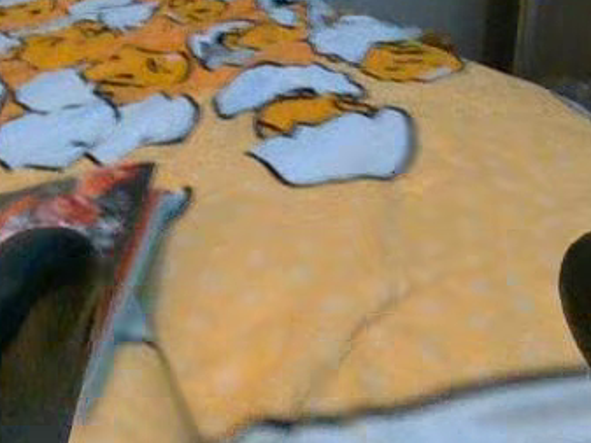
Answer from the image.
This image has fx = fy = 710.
Looking through the camera, the spot at pixel [405, 337] is about 0.340 metres away.
The range from the camera to the spot at pixel [290, 56] is 0.709 metres.
The spot at pixel [325, 296] and the spot at pixel [369, 356] sit about 0.047 metres from each other.
In terms of distance to the camera, between the spot at pixel [46, 356] and the spot at pixel [81, 212] the larger belongs to the spot at pixel [81, 212].
The vector from the spot at pixel [290, 56] to the spot at pixel [405, 337] has a length of 0.434 metres.
